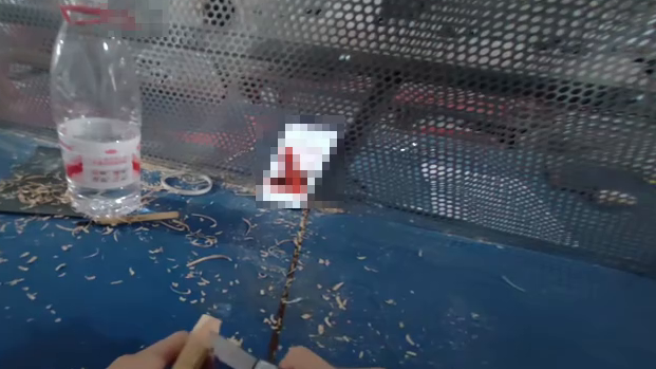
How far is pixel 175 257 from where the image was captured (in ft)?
1.118

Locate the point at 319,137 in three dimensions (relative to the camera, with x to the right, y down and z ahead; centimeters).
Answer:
(-1.7, -9.1, 53.6)

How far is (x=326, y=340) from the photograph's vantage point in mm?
311

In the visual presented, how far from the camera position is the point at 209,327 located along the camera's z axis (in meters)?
0.194

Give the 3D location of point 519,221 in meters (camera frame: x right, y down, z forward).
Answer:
(0.317, 0.097, 0.744)

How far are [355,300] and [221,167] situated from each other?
367 millimetres

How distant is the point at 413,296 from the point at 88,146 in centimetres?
43.4

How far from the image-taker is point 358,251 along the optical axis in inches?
18.69

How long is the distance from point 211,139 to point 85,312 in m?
0.546

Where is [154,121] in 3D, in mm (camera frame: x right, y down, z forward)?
(-395, -204, 719)

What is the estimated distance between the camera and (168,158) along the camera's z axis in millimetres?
567

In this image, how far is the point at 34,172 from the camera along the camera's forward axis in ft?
1.350

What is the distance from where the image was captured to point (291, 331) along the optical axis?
1.003 ft

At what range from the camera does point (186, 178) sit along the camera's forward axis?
20.36 inches

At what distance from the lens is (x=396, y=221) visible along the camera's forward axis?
23.46 inches
